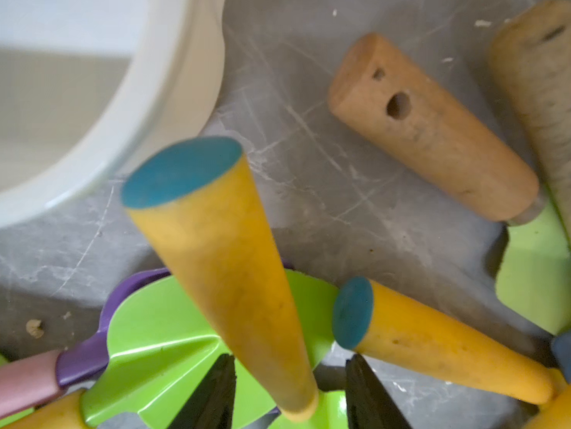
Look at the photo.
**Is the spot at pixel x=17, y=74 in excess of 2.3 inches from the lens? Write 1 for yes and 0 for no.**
1

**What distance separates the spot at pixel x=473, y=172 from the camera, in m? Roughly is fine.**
0.09 metres

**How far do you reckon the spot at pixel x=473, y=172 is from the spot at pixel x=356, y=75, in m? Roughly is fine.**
0.05 metres

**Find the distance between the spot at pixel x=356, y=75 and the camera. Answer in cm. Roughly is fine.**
7 centimetres

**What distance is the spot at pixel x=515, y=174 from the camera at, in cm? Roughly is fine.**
9 centimetres

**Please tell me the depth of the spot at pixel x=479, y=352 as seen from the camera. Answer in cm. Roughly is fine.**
10 centimetres

